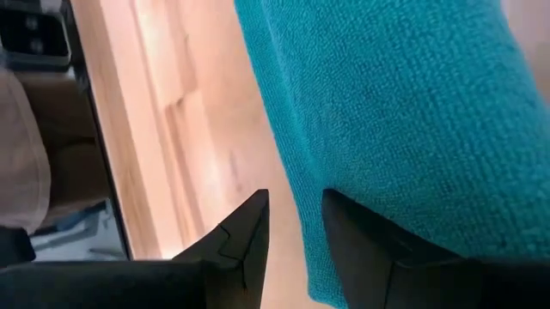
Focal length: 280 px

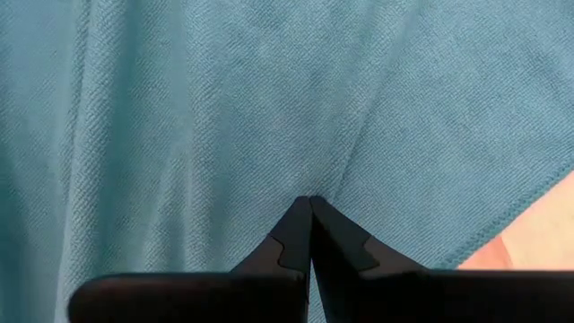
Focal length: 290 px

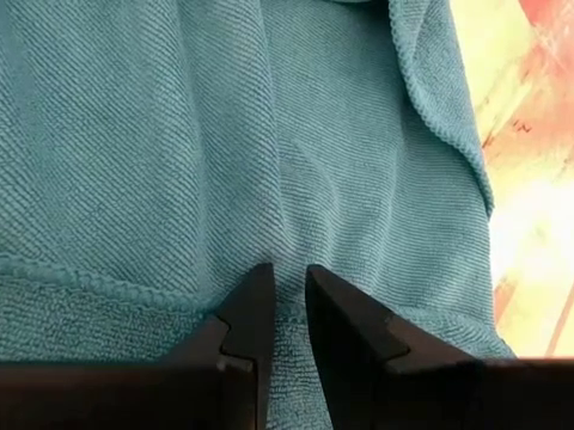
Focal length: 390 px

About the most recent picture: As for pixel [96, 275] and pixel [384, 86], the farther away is pixel [384, 86].
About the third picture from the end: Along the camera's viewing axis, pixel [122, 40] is 0.20 m out.
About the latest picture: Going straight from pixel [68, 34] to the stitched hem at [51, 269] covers 0.06 m.
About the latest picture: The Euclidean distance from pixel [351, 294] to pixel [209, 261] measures 0.04 m.
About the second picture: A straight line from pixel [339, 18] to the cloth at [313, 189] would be 0.06 m long.
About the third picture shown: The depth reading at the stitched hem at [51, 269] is 0.09 m.
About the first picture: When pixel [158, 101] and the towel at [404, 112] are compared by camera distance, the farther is pixel [158, 101].
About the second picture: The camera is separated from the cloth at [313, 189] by 0.11 m.
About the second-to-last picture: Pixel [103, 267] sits 0.11 m from the camera.
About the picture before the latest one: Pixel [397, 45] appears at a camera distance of 0.10 m.
